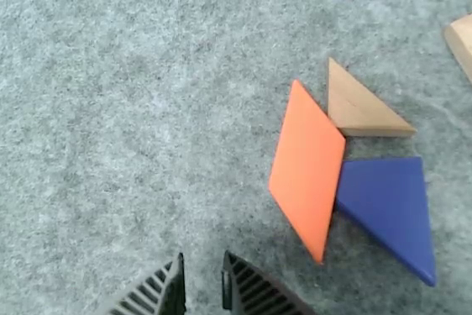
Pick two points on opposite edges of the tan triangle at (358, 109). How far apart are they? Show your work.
True size ~ 1.9 cm
Opposite edges: (341, 130), (372, 93)
Size in pixels = sqrt((372 - 341)**2 + (130 - 93)**2) = 48 px
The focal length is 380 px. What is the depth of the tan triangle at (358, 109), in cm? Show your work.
Depth = focal length * true size / size in pixels = 380 * 1.9 / 48 = 15.0 cm
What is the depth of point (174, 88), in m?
0.18
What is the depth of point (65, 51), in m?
0.20
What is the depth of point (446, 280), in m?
0.14
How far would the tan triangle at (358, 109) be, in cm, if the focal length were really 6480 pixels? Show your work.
Depth = focal length * true size / size in pixels = 6480 * 1.9 / 48 = 256.5 cm
